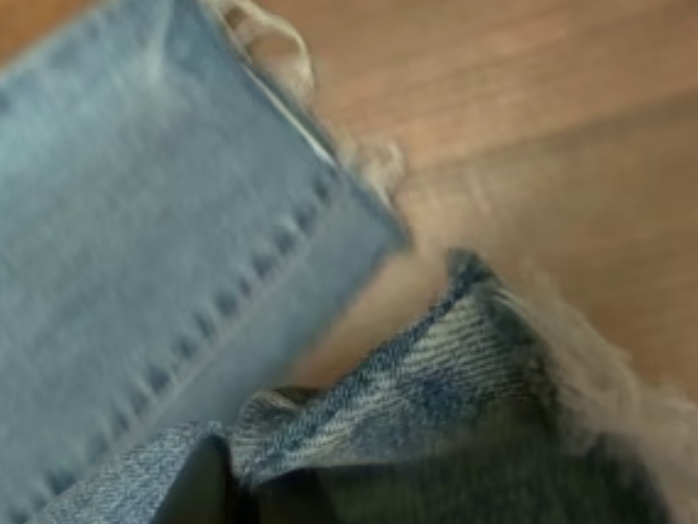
The distance between the lens and the spot at <255, 356> is 24.5 centimetres.
The spot at <243, 20> and the spot at <52, 89> are 7.0 centimetres apart.
The camera depth at the spot at <246, 165> is 24.7 centimetres.
Measured from the camera, the spot at <329, 268> is 24.3 centimetres away.
In this image, the depth of the spot at <52, 89> is roughly 25.7 centimetres.
Relative to the camera, the spot at <165, 133> sits at a depth of 25.1 centimetres.
